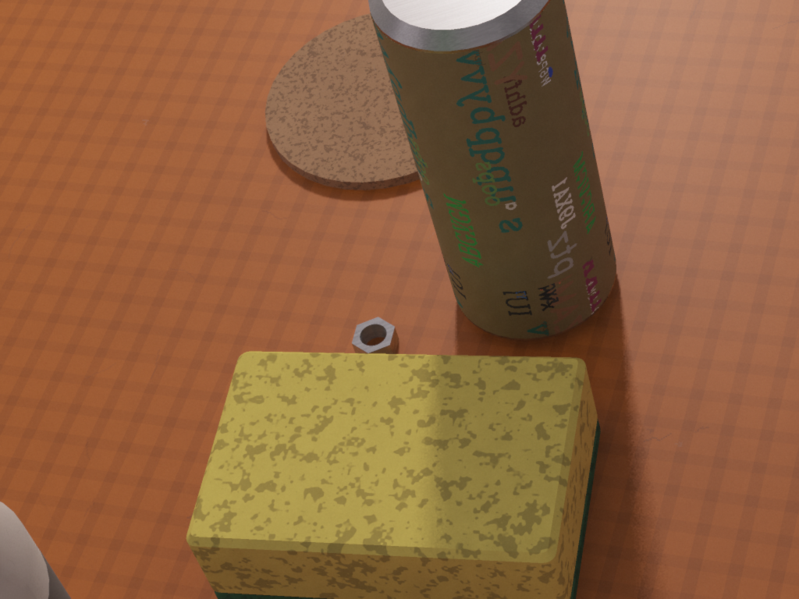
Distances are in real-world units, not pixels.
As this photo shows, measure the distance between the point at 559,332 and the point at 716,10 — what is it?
155 mm

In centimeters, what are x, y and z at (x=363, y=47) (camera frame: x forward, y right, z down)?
(72.9, -1.3, -9.3)

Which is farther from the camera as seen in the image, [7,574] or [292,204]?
[292,204]

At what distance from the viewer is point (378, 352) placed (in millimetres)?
633

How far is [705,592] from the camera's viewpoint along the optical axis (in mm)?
559

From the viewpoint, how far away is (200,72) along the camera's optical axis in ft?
2.444

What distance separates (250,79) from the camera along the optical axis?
28.99 inches

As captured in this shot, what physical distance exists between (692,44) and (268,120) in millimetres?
153

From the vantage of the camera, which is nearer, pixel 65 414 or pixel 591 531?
pixel 591 531

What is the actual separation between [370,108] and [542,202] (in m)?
0.144

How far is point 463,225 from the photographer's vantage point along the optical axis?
0.589 m

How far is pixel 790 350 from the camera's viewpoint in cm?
60.6

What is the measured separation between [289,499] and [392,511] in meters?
0.031

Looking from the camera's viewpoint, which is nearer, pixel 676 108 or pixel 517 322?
pixel 517 322

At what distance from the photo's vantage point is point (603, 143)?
67.8 centimetres

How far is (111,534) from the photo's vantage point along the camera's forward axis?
0.616 m

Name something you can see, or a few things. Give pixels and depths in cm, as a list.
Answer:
- sponge (399,477): 56.3 cm

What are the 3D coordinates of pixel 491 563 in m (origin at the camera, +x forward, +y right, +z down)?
(0.542, 0.025, 0.072)
